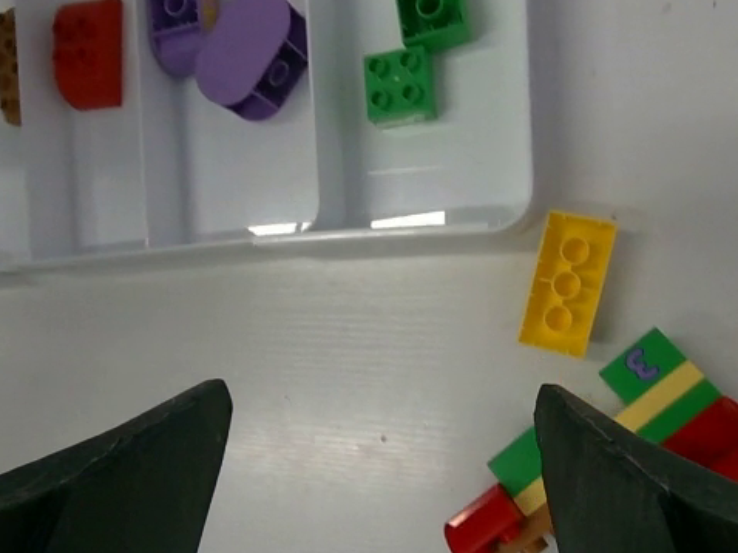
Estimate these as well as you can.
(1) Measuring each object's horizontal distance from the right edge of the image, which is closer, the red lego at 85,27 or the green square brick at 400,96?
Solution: The green square brick.
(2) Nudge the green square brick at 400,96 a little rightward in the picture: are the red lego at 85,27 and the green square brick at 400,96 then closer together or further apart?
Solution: Further apart.
